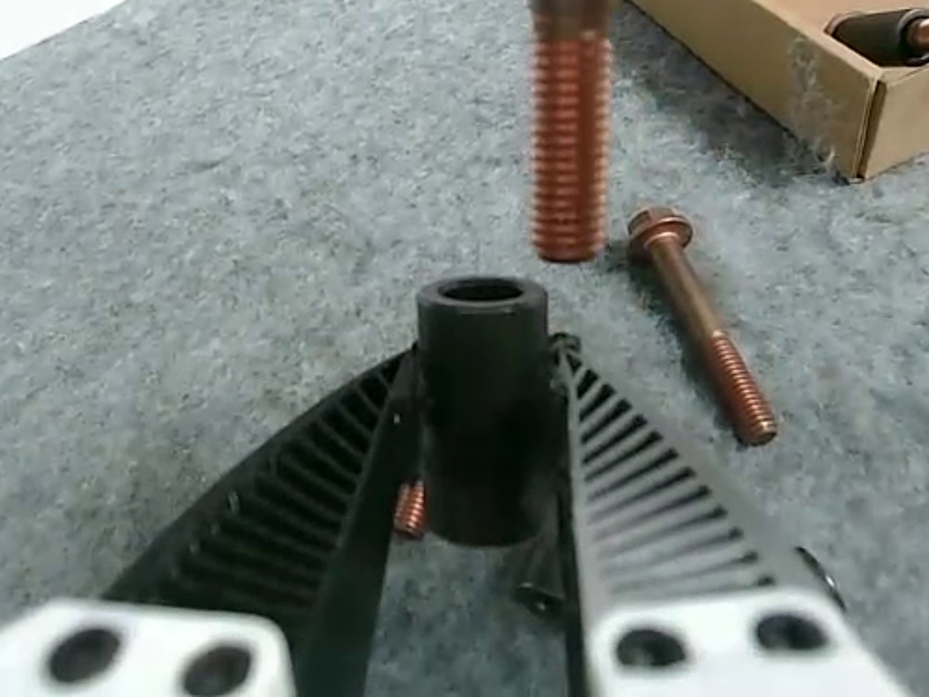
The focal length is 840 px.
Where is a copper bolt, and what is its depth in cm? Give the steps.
Position in the image: (660, 233)
Opposite edges: (646, 208), (763, 443)
Size in pixels = √((763 - 646)² + (443 - 208)²) = 263 px
Real size ≈ 7.3 cm
Depth = focal length × real size / size in pixels = 840 × 7.3 / 263 = 23.3 cm
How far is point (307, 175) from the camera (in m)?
0.306
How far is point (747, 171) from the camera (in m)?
0.266
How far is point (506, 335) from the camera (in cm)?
11.3
